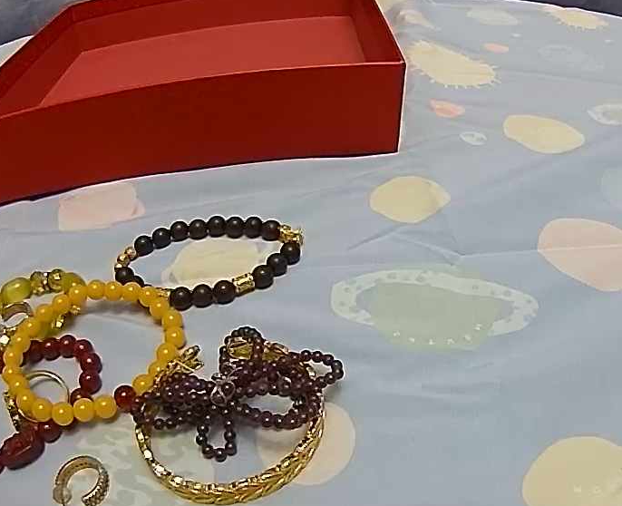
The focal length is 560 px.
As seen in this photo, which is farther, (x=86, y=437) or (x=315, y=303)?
(x=315, y=303)

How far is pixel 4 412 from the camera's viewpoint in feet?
0.574

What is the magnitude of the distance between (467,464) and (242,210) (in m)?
0.145

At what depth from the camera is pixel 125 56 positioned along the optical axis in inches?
16.58

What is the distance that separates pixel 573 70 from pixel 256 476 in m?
0.368

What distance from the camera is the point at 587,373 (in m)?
0.170

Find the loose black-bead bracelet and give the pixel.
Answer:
[210,264]

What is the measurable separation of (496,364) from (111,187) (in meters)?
0.199

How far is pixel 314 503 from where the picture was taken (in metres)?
0.144

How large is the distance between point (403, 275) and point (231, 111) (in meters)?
0.109

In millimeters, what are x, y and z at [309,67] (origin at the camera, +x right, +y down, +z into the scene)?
(-2, -82, 238)

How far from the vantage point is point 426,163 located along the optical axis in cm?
26.7

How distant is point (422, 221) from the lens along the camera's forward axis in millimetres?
233

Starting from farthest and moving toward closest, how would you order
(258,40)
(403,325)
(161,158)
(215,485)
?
(258,40) → (161,158) → (403,325) → (215,485)

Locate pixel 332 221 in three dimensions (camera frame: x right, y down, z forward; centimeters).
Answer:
(0.9, -1.3, 23.6)

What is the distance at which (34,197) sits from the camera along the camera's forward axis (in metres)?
0.277

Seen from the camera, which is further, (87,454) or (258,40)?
(258,40)

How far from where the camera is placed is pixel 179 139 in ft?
0.845
